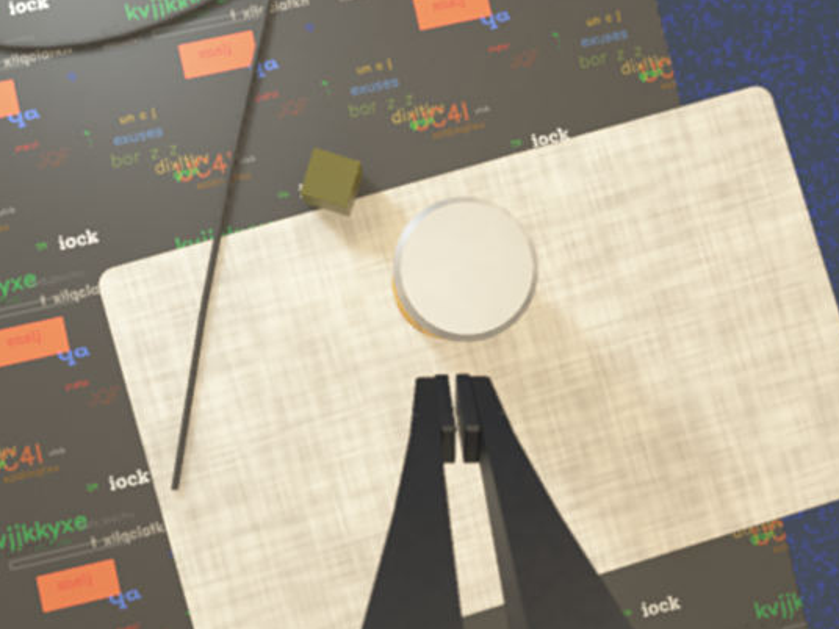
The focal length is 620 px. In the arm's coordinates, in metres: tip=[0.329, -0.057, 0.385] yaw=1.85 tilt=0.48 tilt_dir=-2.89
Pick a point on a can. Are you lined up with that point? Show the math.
Can: pixel (464, 269)
Spot straight below the gripper: (405, 345)
Offset right in the image ≈ 0.027 m
Offset up in the image ≈ 0.040 m
Image right, in the arm's axes = (cos(yaw), sin(yaw)) = (cos(1.85), sin(1.85)) = (-0.276, 0.961)
Image up, in the arm's axes = (-sin(yaw), cos(yaw)) = (-0.961, -0.276)
Move = offset right * image right + offset up * image up = 0.027 * (-0.276, 0.961) + 0.040 * (-0.961, -0.276) = (-0.046, 0.015) m
Goal = tip + move = (0.329, -0.057) + (-0.046, 0.015) = (0.283, -0.042) m
Length of the move = sqrt((-0.046)^2 + 0.015^2) = 0.048 m
Lined up (within 0.02 m)? 0.048 >= 0.02, so no
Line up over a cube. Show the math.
Cube: pixel (332, 182)
Spot straight below the gripper: (405, 345)
Offset right in the image ≈ -0.045 m
Offset up in the image ≈ 0.103 m
Image right, in the arm's axes = (cos(yaw), sin(yaw)) = (cos(1.85), sin(1.85)) = (-0.276, 0.961)
Image up, in the arm's axes = (-sin(yaw), cos(yaw)) = (-0.961, -0.276)
Move = offset right * image right + offset up * image up = -0.045 * (-0.276, 0.961) + 0.103 * (-0.961, -0.276) = (-0.087, -0.072) m
Goal = tip + move = (0.329, -0.057) + (-0.087, -0.072) = (0.242, -0.129) m
Length of the move = sqrt((-0.087)^2 + (-0.072)^2) = 0.113 m
Lined up before moving (within 0.02 m)? 0.113 >= 0.02, so no
